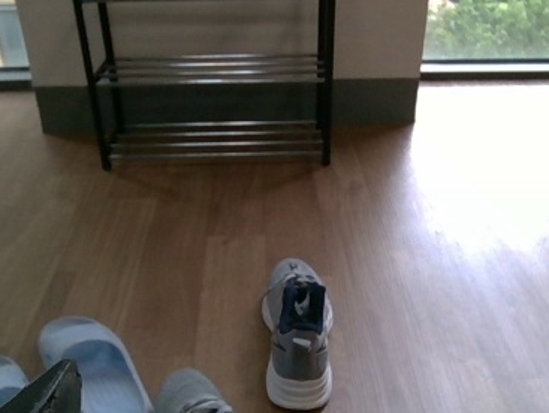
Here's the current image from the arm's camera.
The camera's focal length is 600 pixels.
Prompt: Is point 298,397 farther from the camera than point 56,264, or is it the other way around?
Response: point 56,264

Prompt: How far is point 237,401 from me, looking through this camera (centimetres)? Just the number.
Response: 73.8

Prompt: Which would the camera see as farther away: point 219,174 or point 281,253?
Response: point 219,174

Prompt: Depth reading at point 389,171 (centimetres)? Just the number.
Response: 131.5

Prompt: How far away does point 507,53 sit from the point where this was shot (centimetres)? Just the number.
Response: 190.2

